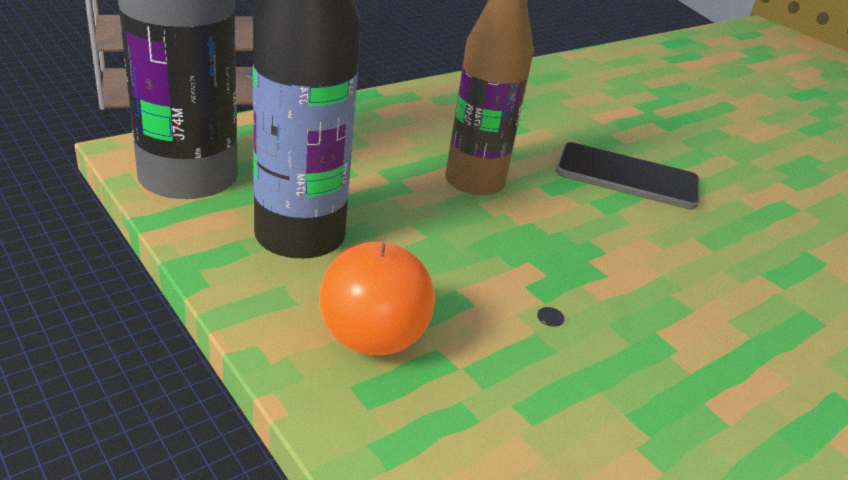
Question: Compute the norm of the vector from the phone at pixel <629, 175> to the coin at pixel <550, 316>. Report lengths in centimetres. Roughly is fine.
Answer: 25 cm

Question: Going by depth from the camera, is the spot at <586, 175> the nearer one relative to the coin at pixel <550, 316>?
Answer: nope

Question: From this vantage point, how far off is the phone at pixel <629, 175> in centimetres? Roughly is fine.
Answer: 78 cm

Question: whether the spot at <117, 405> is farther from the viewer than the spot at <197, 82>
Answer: yep

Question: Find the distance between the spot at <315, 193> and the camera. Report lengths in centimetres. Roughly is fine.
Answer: 58 cm

